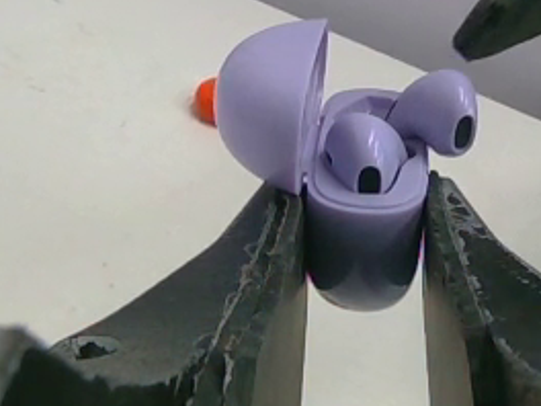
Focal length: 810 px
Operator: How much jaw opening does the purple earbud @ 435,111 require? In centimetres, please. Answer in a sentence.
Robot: Side to side, the width of the purple earbud @ 435,111 is about 1.4 cm.
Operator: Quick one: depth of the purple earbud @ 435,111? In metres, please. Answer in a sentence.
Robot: The purple earbud @ 435,111 lies at roughly 0.138 m from the camera.
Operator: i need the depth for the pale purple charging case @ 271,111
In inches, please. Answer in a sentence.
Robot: The camera sees the pale purple charging case @ 271,111 at a depth of 5.1 in.
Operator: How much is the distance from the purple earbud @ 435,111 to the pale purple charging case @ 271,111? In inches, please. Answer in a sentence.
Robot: The estimated distance from the pale purple charging case @ 271,111 to the purple earbud @ 435,111 is 1.1 in.
